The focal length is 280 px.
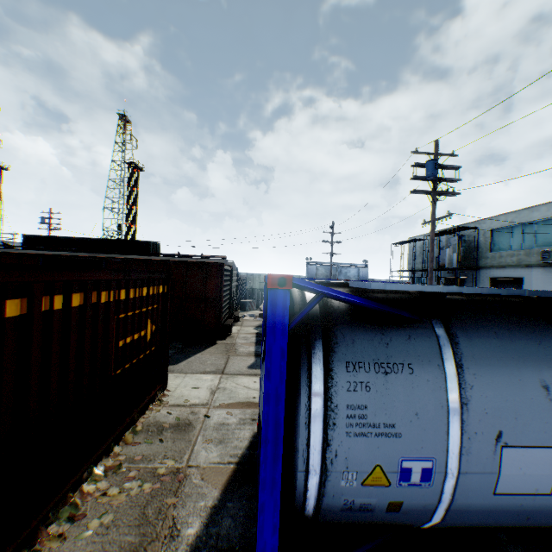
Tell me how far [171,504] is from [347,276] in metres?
50.1

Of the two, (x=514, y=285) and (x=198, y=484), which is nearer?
(x=198, y=484)

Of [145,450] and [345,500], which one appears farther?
[145,450]

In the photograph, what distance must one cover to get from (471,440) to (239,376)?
643cm

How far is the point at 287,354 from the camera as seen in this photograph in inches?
109

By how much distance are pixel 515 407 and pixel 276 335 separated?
2.44 m

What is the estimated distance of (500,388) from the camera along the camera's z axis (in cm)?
271

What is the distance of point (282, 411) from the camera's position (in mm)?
2506

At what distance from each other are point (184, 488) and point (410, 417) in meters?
3.25

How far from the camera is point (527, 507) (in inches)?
110

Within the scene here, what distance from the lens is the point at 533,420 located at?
2676 mm

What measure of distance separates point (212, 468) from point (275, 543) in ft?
6.80

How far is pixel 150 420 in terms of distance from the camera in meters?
5.54

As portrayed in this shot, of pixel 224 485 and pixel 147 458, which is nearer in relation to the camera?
pixel 224 485

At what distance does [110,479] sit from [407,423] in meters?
4.13

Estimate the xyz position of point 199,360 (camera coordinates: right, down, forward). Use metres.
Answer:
(-2.64, 2.90, 9.53)

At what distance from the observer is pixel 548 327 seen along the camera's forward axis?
303 centimetres

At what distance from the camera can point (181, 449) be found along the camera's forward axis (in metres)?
4.67

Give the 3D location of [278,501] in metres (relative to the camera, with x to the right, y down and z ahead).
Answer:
(0.02, 2.05, 2.50)

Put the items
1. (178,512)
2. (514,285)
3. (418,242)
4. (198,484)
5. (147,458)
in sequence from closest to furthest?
(178,512)
(198,484)
(147,458)
(514,285)
(418,242)

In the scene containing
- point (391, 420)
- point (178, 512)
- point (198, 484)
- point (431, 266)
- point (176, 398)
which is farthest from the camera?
point (431, 266)

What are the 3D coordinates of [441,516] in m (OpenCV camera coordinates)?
(1.68, 2.44, 2.81)

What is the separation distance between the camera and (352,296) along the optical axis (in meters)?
2.76
